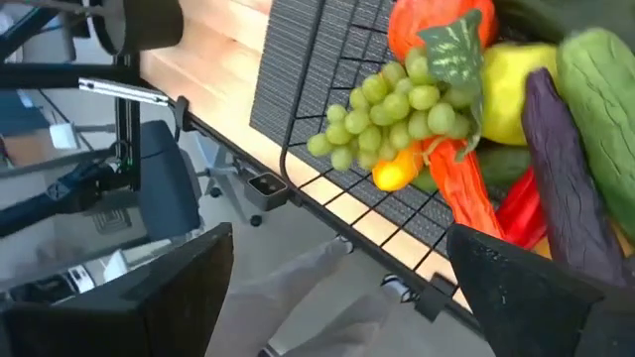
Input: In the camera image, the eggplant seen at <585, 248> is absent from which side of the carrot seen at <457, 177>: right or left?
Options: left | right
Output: left
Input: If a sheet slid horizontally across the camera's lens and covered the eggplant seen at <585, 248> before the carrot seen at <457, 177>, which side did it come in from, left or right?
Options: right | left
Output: right
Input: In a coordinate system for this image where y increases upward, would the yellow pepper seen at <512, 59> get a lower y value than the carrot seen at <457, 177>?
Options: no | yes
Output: no
